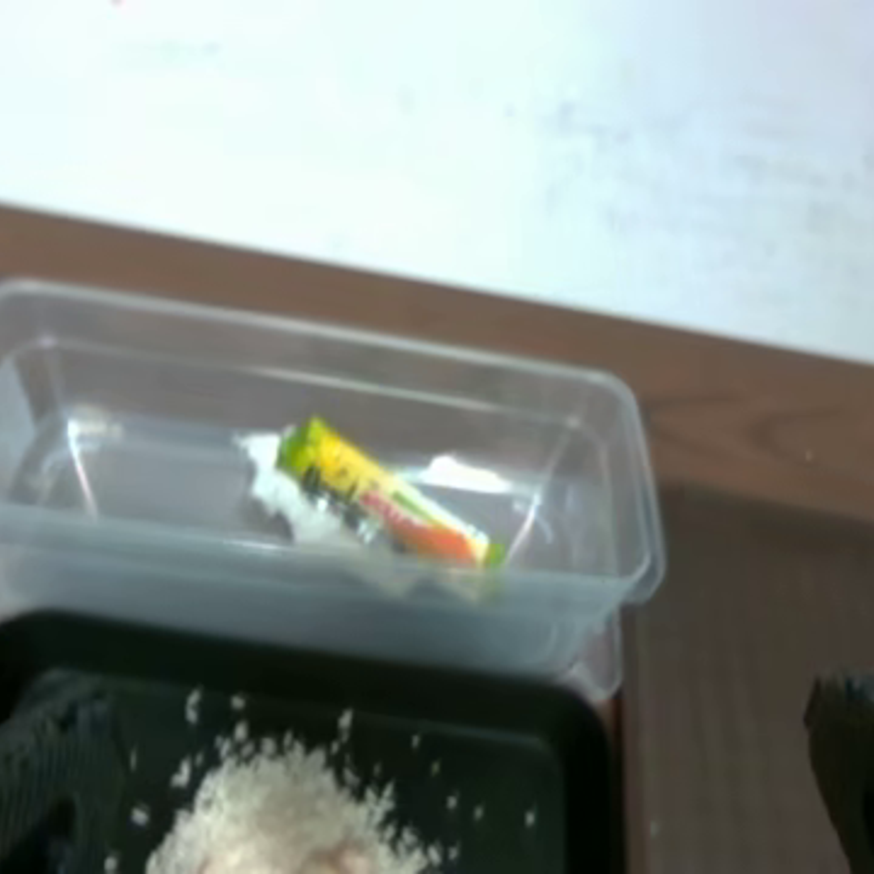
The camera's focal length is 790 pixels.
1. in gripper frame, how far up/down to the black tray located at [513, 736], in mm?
222 down
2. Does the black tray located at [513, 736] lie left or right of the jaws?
right
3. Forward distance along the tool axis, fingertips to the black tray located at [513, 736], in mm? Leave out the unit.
205
